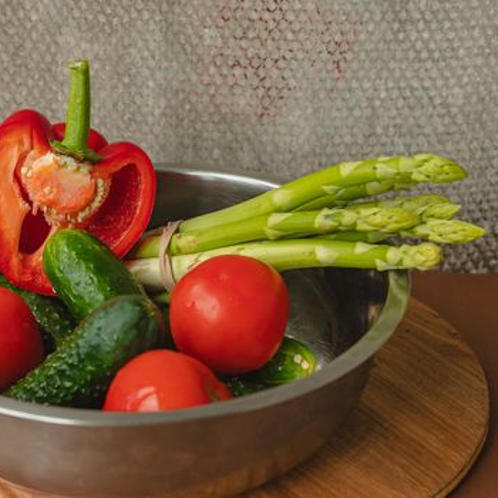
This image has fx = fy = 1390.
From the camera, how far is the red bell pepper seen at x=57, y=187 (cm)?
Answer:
76.8 centimetres.
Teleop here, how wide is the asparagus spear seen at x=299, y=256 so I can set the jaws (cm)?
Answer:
1.4 centimetres.
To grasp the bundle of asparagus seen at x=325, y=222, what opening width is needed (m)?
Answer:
0.051 metres.
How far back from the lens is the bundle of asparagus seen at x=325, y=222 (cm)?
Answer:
75.1 centimetres.
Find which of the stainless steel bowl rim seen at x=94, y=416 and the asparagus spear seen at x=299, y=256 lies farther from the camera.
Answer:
The asparagus spear.
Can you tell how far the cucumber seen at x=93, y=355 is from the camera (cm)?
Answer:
67.6 centimetres.
